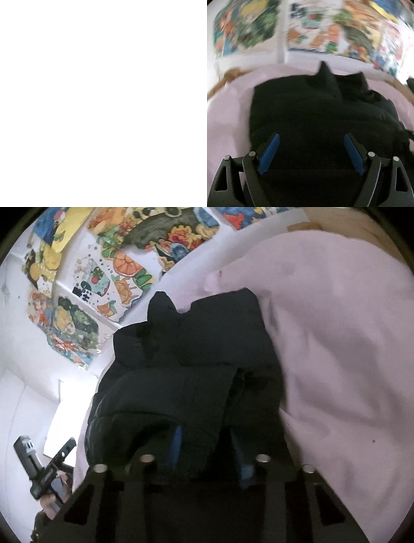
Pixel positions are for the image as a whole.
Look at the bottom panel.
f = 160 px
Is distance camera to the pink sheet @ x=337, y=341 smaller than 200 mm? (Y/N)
Y
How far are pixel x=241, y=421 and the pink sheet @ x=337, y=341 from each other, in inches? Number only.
4.3
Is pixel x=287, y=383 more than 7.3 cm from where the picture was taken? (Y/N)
Y
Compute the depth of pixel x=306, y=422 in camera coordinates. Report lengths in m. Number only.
0.113
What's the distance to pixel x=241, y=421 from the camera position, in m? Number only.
0.122
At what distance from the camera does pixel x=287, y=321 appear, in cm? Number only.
14.8
